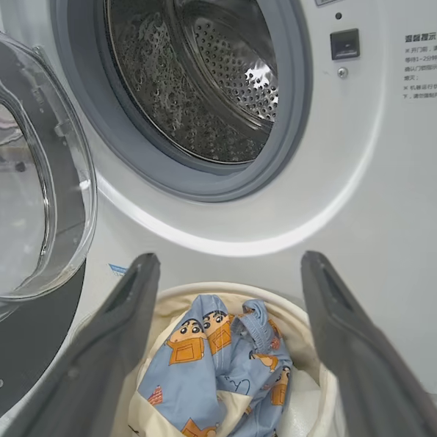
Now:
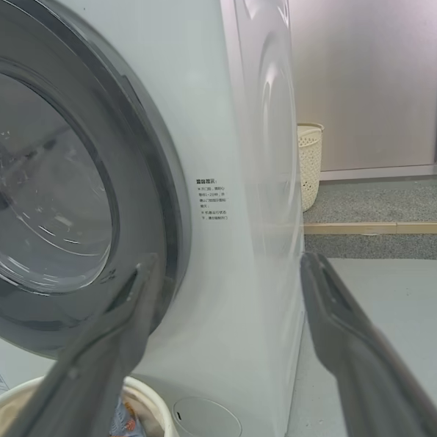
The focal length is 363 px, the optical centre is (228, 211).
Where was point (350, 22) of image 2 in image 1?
out of view
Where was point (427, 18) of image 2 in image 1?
out of view
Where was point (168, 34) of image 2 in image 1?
out of view
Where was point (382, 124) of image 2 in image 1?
out of view
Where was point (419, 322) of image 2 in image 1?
out of view
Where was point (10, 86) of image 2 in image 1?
out of view
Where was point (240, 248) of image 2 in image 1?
out of view
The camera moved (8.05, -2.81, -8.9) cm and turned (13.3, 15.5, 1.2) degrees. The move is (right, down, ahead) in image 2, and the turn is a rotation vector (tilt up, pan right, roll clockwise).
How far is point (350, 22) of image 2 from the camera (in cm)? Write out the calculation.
Match in image 1: out of view, so can't triangulate
Depth by eye ≈ 111.8 cm
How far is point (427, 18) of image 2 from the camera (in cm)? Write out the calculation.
Match in image 1: out of view, so can't triangulate
Depth by eye ≈ 106.6 cm
